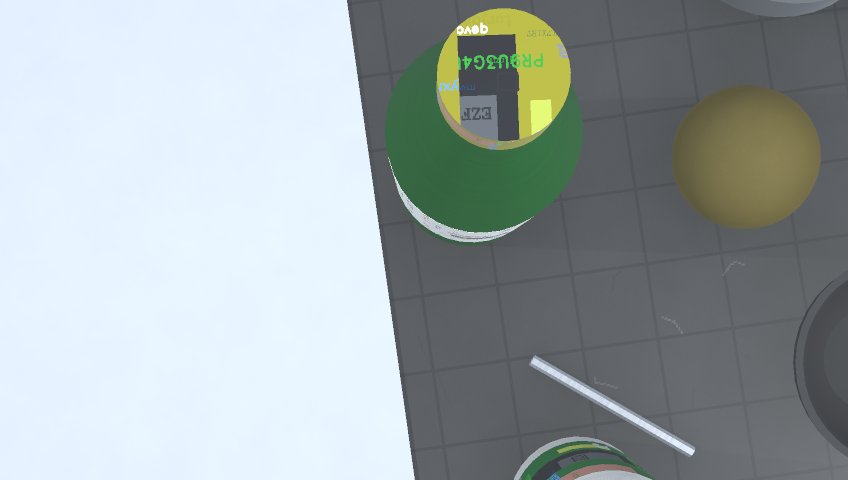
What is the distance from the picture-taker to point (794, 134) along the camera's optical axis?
1.456 ft

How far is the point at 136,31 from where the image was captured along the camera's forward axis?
4.501ft

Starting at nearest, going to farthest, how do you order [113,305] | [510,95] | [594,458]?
[510,95]
[594,458]
[113,305]

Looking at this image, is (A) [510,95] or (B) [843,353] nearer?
(A) [510,95]

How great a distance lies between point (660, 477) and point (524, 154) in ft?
0.758

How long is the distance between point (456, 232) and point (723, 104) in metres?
0.126

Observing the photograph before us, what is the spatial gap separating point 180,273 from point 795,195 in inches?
39.52

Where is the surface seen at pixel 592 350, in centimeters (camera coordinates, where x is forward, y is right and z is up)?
(49.4, 7.0, -4.6)

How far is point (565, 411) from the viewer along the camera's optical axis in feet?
1.617

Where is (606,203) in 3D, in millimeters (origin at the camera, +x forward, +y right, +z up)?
(497, 76, 15)

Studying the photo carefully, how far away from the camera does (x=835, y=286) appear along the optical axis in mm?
462

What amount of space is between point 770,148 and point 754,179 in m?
0.013

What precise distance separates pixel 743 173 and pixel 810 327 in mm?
78

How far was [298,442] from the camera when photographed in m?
1.352

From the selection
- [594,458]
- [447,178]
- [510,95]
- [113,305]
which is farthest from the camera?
[113,305]

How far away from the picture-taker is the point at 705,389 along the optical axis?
0.493 meters

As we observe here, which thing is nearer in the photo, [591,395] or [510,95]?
[510,95]

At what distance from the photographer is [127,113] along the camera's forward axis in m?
1.368

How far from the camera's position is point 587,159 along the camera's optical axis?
1.632 ft

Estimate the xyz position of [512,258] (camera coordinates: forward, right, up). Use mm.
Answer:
(496, 37, -8)

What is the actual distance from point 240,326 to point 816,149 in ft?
3.226

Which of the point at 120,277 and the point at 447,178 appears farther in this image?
the point at 120,277

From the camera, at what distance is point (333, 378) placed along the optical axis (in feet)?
4.445
